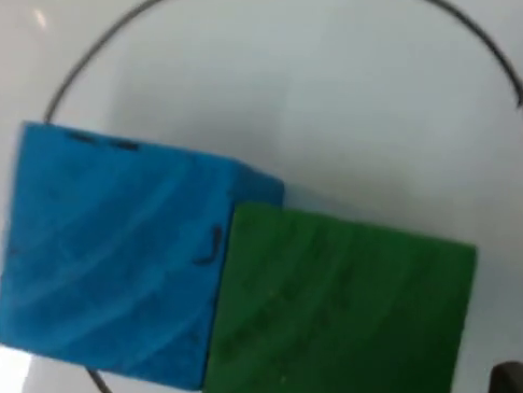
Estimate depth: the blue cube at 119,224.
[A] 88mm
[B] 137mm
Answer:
B
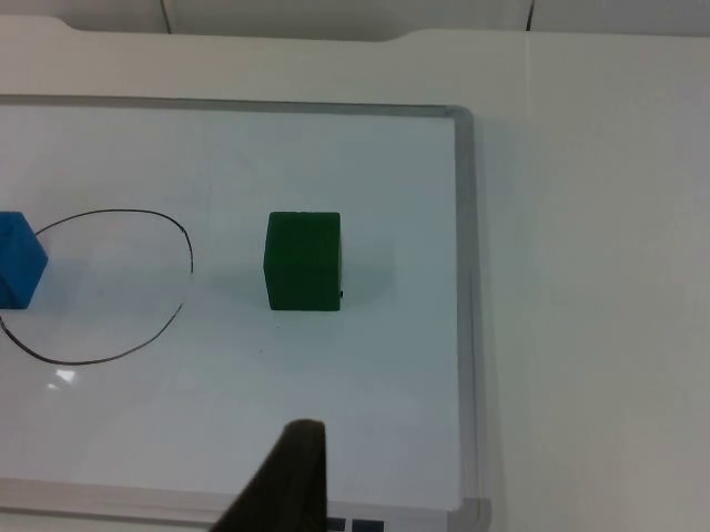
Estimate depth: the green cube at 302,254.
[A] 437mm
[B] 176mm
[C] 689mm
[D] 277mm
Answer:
A
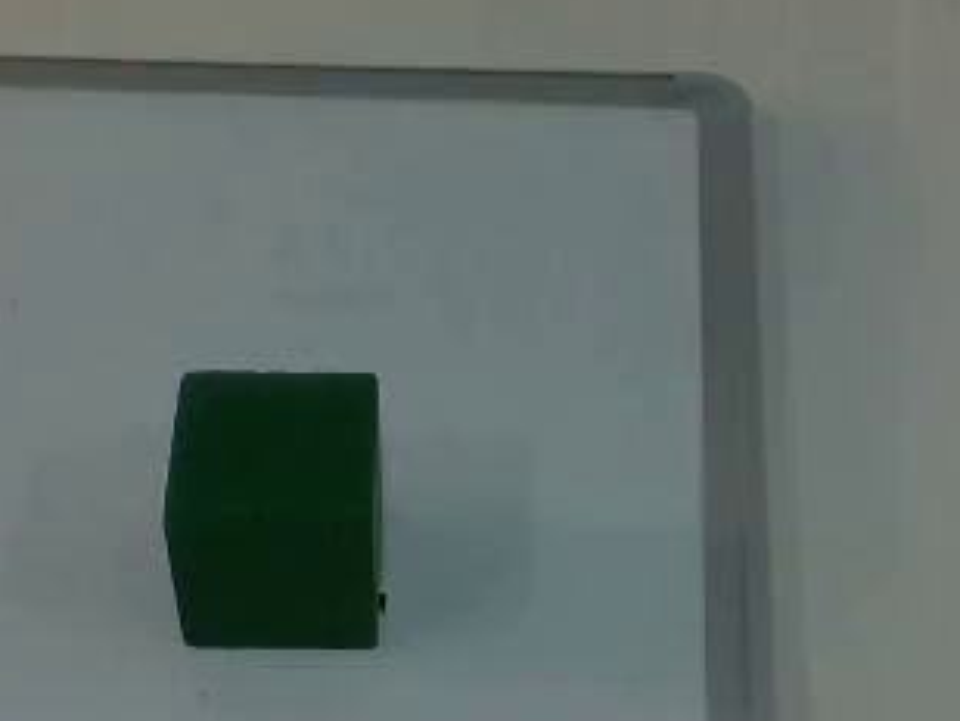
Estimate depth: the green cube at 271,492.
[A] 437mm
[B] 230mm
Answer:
A
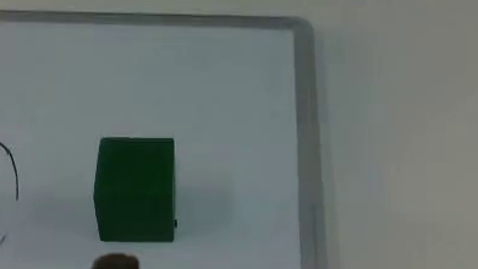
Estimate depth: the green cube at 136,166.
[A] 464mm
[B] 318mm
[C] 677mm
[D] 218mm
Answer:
A
